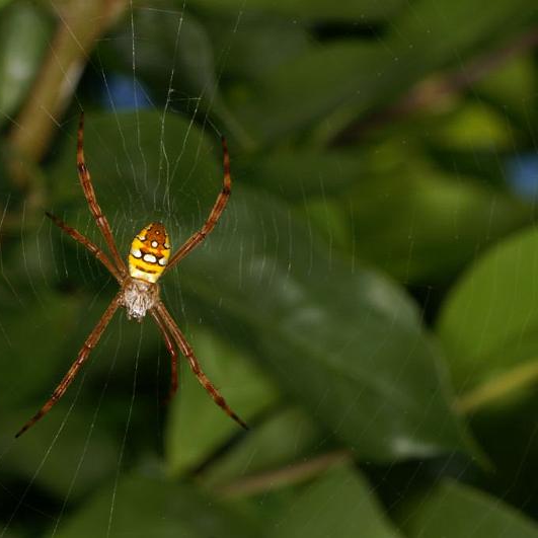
Depth estimate for the blurred leaf at (278, 291), please. Give it in cm. Return JSON. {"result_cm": 24}
Kindly provide the distance between the spot at pixel (415, 155) and the blurred leaf at (278, 291). Give it in cm. Return JSON. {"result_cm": 7}
Not the pixel distance, the real one: how far is the spot at pixel (271, 346) from the spot at pixel (54, 210)? Give it in cm. Return JSON. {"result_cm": 4}
The spot at pixel (415, 155) and the spot at pixel (353, 384): which of them is farther from the lens? Return JSON. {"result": "spot at pixel (415, 155)"}
